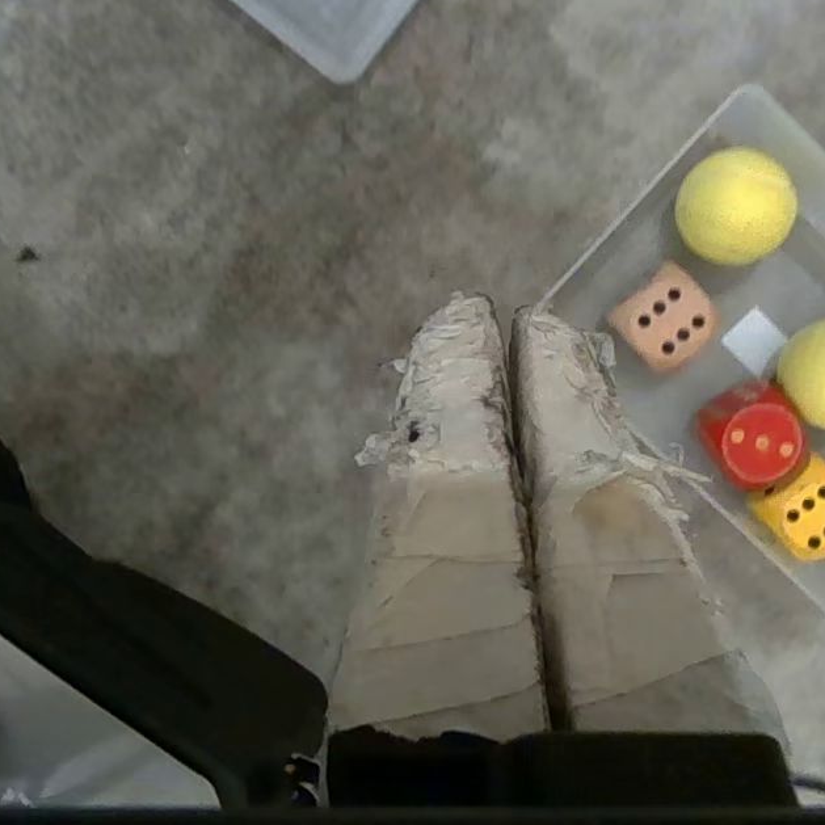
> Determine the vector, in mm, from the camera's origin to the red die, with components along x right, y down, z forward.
(182, 28, 474)
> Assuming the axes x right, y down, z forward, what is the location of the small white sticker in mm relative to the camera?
(197, -27, 513)
